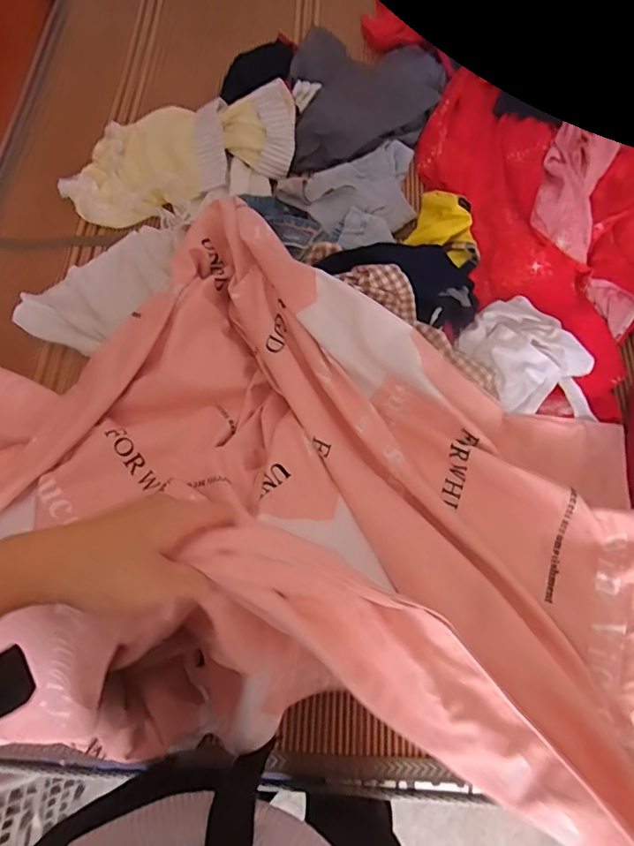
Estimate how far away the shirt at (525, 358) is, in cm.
82.8
